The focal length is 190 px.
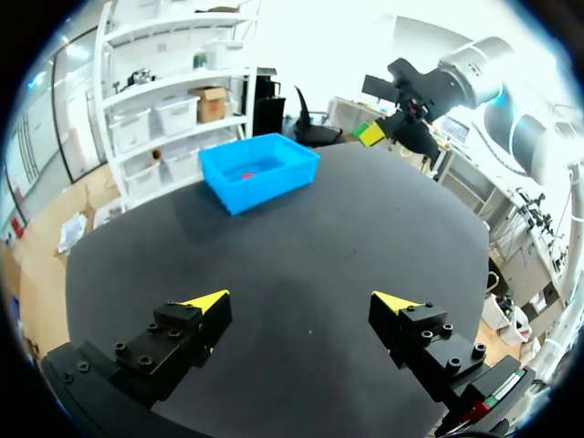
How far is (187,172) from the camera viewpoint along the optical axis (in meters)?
1.283

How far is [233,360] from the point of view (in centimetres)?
17.9

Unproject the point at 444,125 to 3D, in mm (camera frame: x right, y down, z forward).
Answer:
(2074, -1405, 1912)

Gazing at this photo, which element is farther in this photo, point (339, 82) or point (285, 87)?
point (339, 82)

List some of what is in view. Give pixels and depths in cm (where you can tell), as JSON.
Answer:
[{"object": "box", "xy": [258, 170]}, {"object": "green cube", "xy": [359, 131], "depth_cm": 24.7}]

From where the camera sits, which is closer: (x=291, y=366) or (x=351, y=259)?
(x=291, y=366)

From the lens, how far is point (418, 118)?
7.86 inches

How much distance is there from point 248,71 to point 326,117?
3.655 feet

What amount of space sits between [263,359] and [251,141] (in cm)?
45.8

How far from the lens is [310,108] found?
2250mm

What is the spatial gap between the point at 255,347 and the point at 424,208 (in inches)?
21.57

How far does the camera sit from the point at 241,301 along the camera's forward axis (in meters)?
0.238

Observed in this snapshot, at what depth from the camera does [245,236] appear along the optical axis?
31.8cm

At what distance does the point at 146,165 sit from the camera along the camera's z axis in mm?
1033

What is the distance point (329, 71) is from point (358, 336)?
114.20 inches

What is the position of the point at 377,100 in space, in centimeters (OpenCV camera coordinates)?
(127.6, -203.1, 253.7)

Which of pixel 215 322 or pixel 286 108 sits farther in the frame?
pixel 286 108

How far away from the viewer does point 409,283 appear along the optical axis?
0.297 meters
